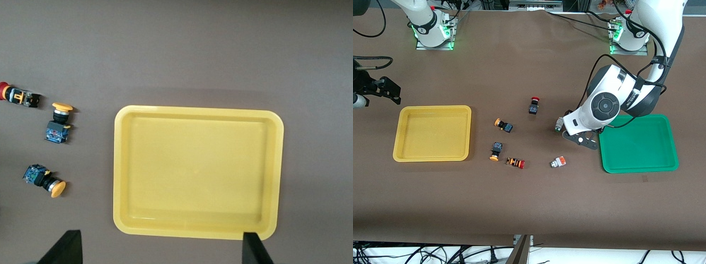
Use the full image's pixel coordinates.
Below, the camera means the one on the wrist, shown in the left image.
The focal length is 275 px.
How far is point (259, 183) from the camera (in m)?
0.571
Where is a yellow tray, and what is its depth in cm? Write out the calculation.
Position in the image: (196, 114)
Opposite edges: (113, 169), (280, 176)
Size in the image = √((280 - 113)² + (176 - 169)²) = 167 px
True size ≈ 33.4 cm
Distance from the camera = focal length × true size / size in the image = 275 × 33.4 / 167 = 55.0 cm
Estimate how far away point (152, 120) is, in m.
0.567
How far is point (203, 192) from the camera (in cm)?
57.7
